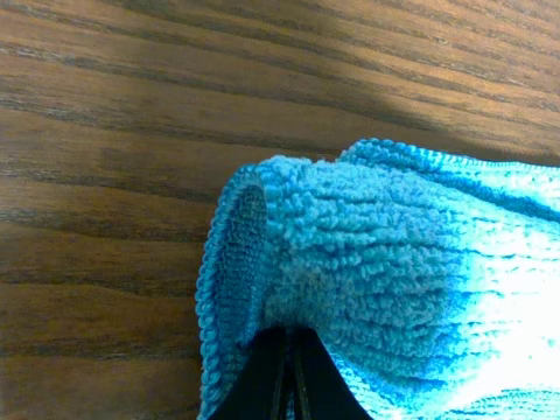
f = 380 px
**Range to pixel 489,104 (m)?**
Approximately 0.130 meters.

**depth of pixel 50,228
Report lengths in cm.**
Somewhere near 7.8 centimeters.

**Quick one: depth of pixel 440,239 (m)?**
The camera is 0.088 meters from pixel 440,239.

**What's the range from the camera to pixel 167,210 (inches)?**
Approximately 3.4 inches.

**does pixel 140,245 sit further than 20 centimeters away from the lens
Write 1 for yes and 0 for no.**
0

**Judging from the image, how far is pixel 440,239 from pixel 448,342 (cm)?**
Roughly 2.5 centimeters.

